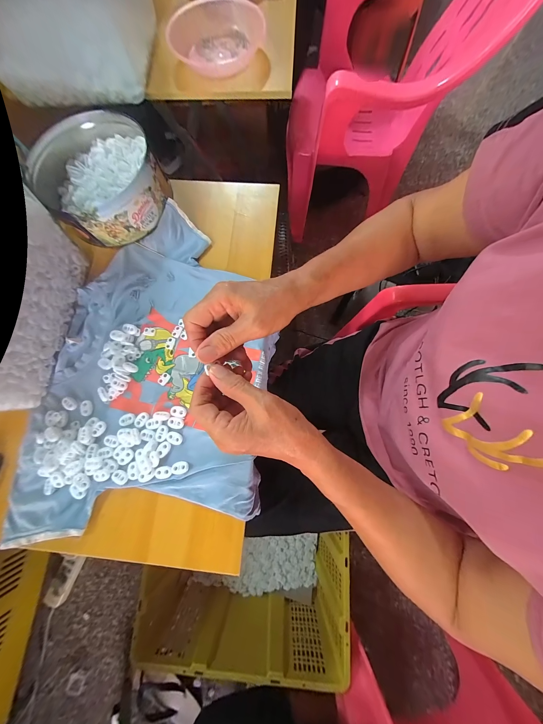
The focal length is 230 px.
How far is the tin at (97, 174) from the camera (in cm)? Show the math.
Edges: (68, 116), (127, 245)
Real size ≈ 23.5 cm
Apparent size = √((127 - 68)² + (245 - 116)²) = 142 px
Distance = focal length · real size / apparent size = 230 · 23.5 / 142 = 38.1 cm
